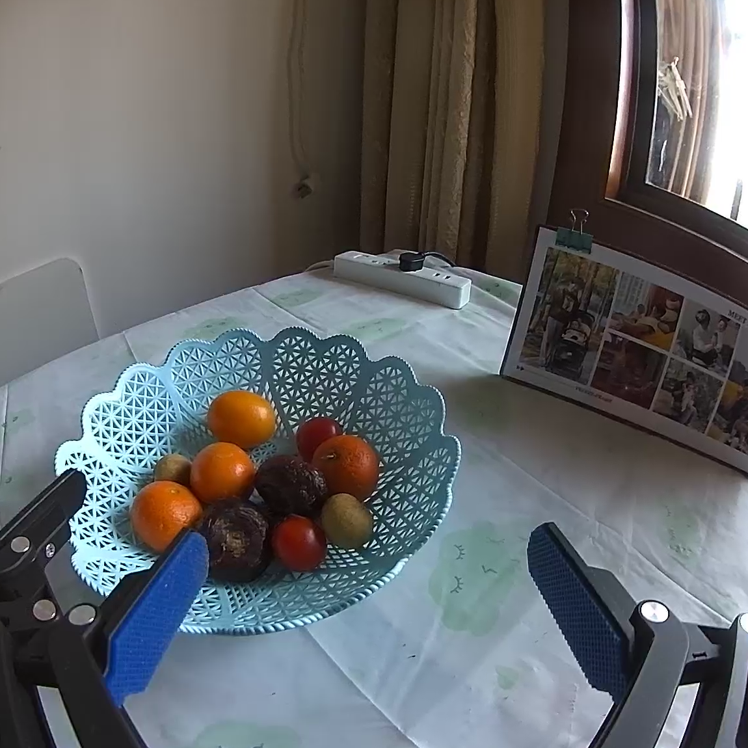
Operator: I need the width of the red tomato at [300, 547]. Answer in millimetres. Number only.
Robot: 27
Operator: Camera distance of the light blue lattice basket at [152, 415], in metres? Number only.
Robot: 0.24
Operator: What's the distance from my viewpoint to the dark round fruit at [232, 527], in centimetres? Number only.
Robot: 18
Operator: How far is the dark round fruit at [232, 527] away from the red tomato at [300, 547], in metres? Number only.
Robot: 0.03
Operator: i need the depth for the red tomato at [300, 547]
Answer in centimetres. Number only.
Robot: 18
